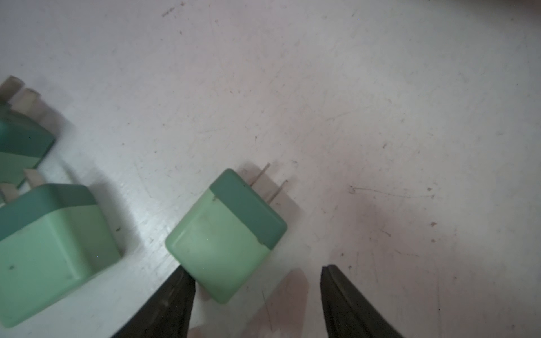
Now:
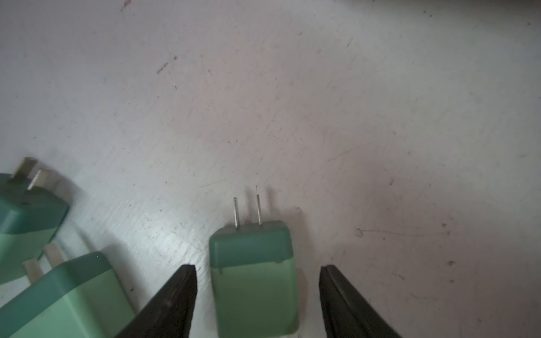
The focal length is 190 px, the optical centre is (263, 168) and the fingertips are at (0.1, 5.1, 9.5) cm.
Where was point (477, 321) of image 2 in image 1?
[453, 278]
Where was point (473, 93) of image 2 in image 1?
[461, 74]
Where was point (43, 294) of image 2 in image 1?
[22, 211]
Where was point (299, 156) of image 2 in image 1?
[299, 113]
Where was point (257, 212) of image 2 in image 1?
[257, 169]
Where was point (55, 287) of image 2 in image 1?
[36, 205]
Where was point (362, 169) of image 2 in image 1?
[359, 131]
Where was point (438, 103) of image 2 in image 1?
[430, 78]
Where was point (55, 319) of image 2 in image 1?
[33, 239]
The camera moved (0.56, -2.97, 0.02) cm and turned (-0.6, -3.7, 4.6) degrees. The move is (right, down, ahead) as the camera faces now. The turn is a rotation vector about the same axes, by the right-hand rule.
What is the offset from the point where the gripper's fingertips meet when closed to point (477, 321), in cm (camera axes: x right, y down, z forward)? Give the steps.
Match in image 1: (453, 278)
Lens distortion: small
Corrected for the turn = (453, 278) rotated by (0.6, 3.7, -4.6) degrees = (487, 266)
Shift in y = 266 - 321 = -55 px
Pixels from centre = 266 - 168 = 98 px
Depth = (focal length × move down - pixels from centre × move ahead) / shift = (190 × (-2.97) - 98 × 0.02) / (-55) = (-564.3 - 1.96) / (-55) = -566.26 / (-55) = 10.3 cm
Right of the camera ≈ 11.7 cm
Down from the camera ≈ 7.8 cm
From the fingertips = (right, down, depth) - fingertips = (11.7, 7.8, 10.3) - (0.1, 5.1, 9.5) = (11.6, 2.7, 0.8) cm
If I closed now, would that point be between the fingertips? no
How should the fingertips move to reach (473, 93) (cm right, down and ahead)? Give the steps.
Match in image 1: (461, 74)
Lens distortion: small
Corrected for the turn = (461, 74) rotated by (0.6, 3.7, -4.6) degrees = (481, 47)
Shift in y = 47 - 93 = -46 px
Pixels from centre = 47 - 168 = -121 px
Depth = (focal length × move down - pixels from centre × move ahead) / shift = (190 × (-2.97) - (-121) × 0.02) / (-46) = (-564.3 - (-2.42)) / (-46) = -561.88 / (-46) = 12.2 cm
Right of the camera ≈ 13.6 cm
Down from the camera ≈ -4.5 cm
From the fingertips = (right, down, depth) - fingertips = (13.6, -4.5, 12.2) - (0.1, 5.1, 9.5) = (13.5, -9.6, 2.7) cm
If I closed now, would that point be between the fingertips? no
